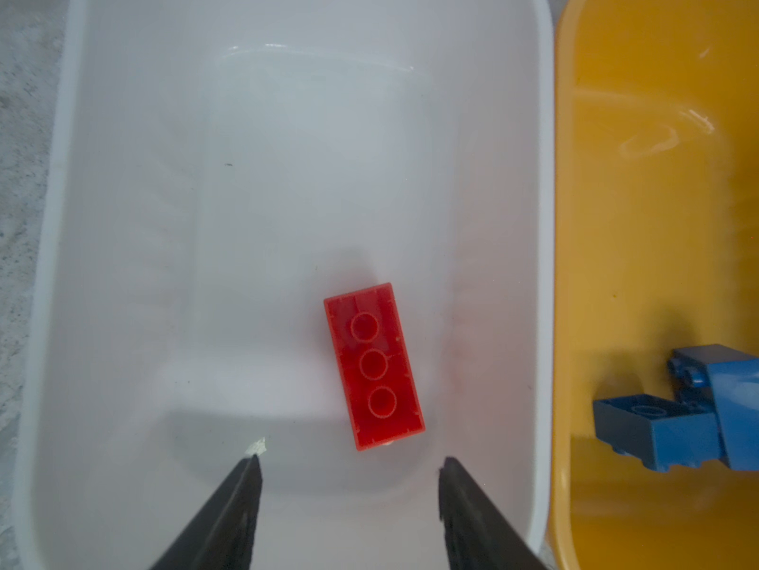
(1) How far in the gripper's pointing direction does the white tub near column 48, row 247 lie beyond the fingertips?
Solution: about 3.1cm
(2) How far in the gripper's pointing direction does the red brick near column 373, row 366 lie beyond the fingertips?
Solution: about 5.3cm
(3) Align with the red brick near column 373, row 366: left or right?
Solution: right
(4) For the hand to aim right at the white tub near column 48, row 247, up or down according to its camera?
Solution: up
(5) how far is the white tub near column 48, row 247 off the gripper centerline, left or right?
Solution: 8.9cm left
